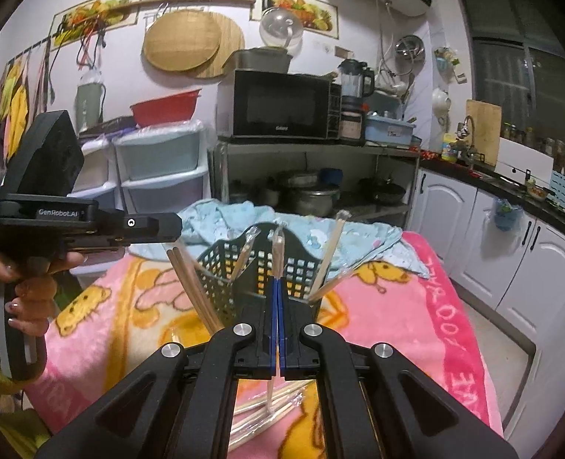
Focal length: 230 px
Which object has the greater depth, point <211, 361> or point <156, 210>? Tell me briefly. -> For point <211, 361> versus point <156, 210>, the deeper object is point <156, 210>.
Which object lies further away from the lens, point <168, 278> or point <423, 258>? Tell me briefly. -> Of point <168, 278> and point <423, 258>, the more remote from the camera is point <423, 258>.
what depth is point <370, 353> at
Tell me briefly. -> Point <370, 353> lies at roughly 2.7 in from the camera.
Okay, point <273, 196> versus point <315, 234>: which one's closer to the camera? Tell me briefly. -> Weighing point <273, 196> against point <315, 234> for camera distance, the nearer is point <315, 234>.
